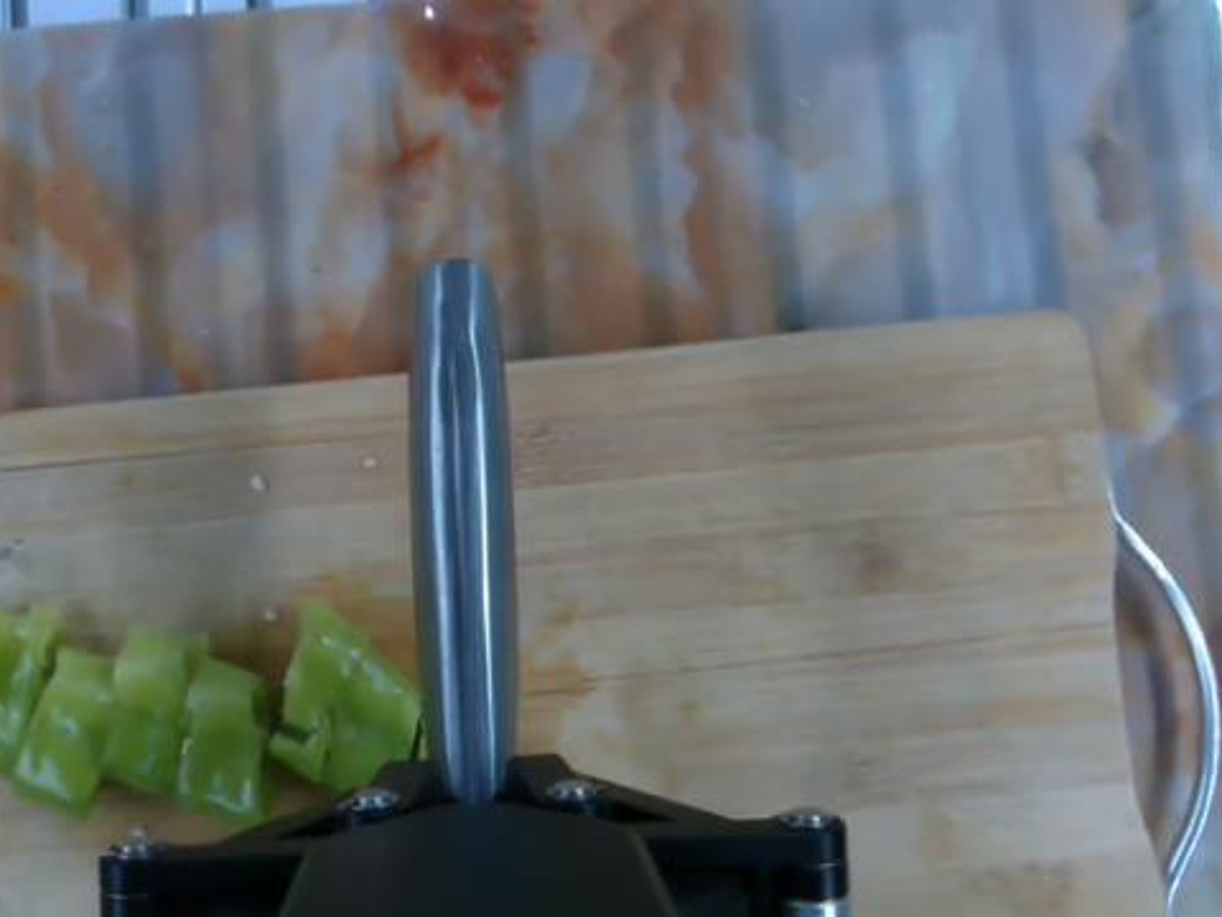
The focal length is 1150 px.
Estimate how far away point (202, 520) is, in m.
0.35
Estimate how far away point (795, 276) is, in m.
0.36
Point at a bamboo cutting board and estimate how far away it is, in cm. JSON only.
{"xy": [815, 526], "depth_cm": 34.0}
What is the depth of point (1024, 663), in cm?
33.5
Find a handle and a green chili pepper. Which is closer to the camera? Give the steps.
Handle: at (464, 589), depth ≈ 14.9 cm
Green chili pepper: at (62, 752), depth ≈ 32.2 cm
Depths: 14.9 < 32.2
Answer: handle
